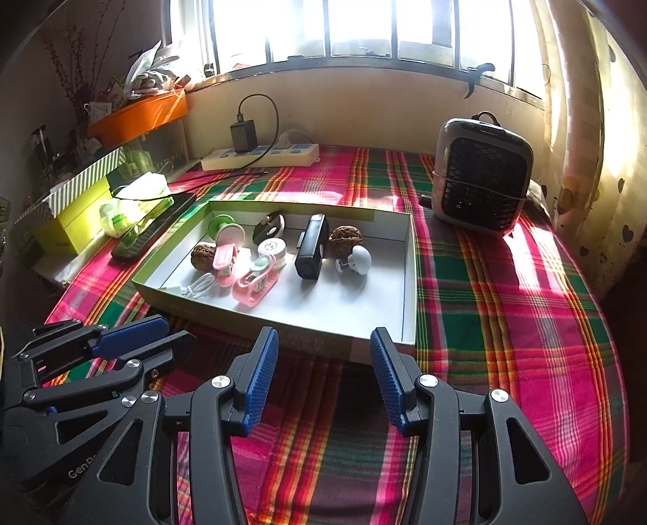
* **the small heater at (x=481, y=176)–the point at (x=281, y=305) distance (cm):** 24.3
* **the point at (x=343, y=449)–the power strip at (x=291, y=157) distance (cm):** 43.8
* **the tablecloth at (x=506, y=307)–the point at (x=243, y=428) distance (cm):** 22.9
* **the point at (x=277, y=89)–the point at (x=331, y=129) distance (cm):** 15.9
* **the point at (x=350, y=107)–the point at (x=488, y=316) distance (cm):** 48.3
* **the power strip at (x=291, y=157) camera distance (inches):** 16.5
